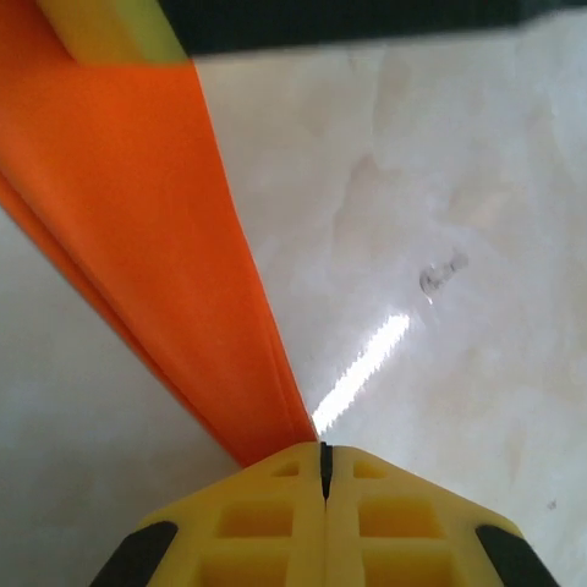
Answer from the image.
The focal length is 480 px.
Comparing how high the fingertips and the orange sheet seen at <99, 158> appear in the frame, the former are lower.
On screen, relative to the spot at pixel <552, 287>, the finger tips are lower.
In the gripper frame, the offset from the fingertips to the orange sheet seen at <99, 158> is 4 cm to the left, 6 cm up and 1 cm forward.
